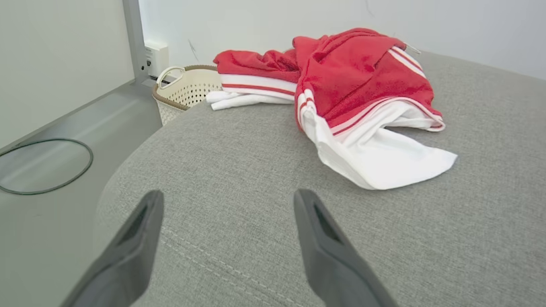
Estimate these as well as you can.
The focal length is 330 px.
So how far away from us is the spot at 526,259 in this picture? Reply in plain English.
I'd say 21.1cm.
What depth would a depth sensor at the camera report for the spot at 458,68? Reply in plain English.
I'd estimate 41.3cm.
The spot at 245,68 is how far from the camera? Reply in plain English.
Roughly 32.4cm from the viewpoint.
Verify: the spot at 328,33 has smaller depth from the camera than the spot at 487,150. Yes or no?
no
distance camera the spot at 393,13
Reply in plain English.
It's about 66.2cm away.
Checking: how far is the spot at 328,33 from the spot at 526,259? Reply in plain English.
61.1cm or so.
